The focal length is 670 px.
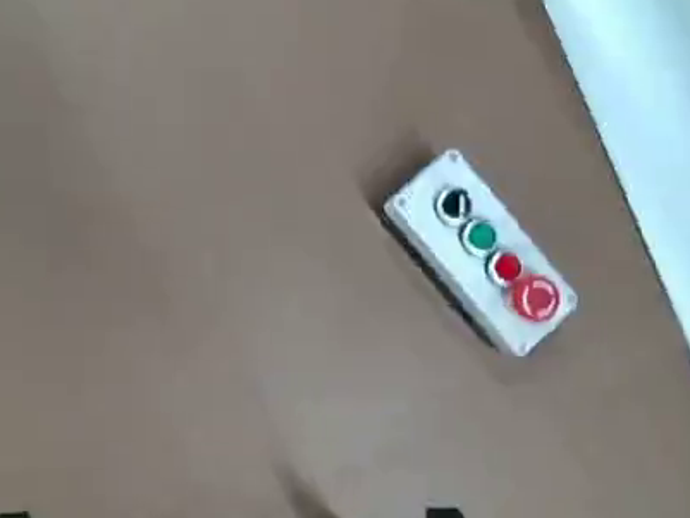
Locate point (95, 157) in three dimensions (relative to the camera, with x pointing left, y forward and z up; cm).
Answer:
(21.6, 56.1, 8.8)

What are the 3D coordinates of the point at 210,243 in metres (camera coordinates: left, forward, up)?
(0.119, 0.580, 0.014)

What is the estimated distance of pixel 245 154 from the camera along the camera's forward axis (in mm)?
589

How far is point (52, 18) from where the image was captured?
55.7cm

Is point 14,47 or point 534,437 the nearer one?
point 14,47

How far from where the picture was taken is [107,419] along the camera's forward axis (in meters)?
0.556

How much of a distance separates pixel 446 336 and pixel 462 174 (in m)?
0.151

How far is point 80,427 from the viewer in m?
0.550

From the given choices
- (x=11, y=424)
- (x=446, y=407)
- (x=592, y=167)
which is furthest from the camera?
(x=592, y=167)

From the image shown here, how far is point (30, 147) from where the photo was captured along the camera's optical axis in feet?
1.801

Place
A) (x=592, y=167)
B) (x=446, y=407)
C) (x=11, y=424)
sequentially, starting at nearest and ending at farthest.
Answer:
(x=11, y=424) → (x=446, y=407) → (x=592, y=167)

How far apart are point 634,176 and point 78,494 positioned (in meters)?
0.590

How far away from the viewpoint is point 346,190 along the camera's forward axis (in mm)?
608

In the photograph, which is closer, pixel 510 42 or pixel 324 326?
pixel 324 326

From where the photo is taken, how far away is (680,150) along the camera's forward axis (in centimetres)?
66.3

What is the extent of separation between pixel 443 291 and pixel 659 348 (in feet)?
0.733

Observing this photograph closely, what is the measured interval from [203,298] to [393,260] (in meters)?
0.174

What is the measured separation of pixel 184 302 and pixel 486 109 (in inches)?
12.95

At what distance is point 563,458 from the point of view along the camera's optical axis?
2.116 ft

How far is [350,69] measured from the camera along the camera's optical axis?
2.009ft

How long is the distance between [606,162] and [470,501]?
345mm

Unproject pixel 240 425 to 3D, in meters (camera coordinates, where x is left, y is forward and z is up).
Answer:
(0.093, 0.580, -0.148)

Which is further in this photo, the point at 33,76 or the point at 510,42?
the point at 510,42
